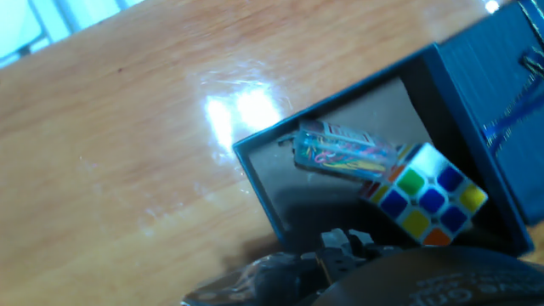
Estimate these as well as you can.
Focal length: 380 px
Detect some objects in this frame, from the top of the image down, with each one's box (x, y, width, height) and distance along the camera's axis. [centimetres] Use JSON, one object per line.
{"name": "blue box lid", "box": [440, 3, 104, 222], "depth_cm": 28.5}
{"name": "dark blue box", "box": [234, 44, 300, 212], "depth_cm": 27.1}
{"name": "clear plastic tube", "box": [294, 121, 103, 58], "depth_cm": 26.2}
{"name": "rubik's cube", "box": [360, 144, 128, 102], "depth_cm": 25.8}

